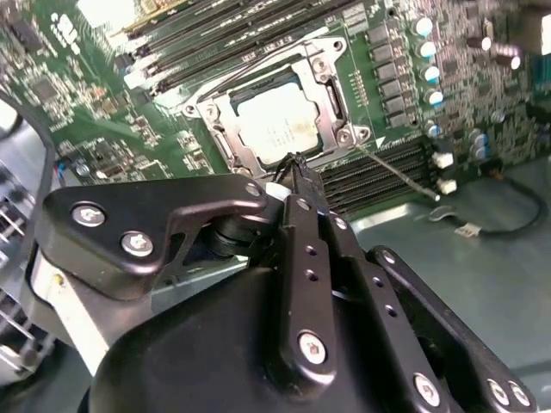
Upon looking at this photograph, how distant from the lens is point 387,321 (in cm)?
8.0

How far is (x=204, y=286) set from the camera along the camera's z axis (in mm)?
269

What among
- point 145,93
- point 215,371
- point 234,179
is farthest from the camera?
point 145,93

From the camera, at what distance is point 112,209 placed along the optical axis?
0.079 meters

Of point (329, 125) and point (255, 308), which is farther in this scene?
point (329, 125)

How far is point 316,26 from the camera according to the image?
186 millimetres

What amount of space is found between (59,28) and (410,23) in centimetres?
19.3

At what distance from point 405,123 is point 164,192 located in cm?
17.4

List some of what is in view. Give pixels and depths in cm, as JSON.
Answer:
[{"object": "cpu", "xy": [276, 126], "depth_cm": 20.8}]

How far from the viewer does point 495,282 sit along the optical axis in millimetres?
176

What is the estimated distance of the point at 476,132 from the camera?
0.218 meters

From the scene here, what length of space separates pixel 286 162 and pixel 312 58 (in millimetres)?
66

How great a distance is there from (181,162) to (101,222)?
0.160m

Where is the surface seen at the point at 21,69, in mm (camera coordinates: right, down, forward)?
(-148, -79, 197)

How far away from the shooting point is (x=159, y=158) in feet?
0.747

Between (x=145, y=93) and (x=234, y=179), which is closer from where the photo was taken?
(x=234, y=179)

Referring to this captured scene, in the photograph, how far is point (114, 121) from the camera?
0.214 meters

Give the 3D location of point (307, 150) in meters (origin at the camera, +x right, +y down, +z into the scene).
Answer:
(0.021, -0.034, 0.218)
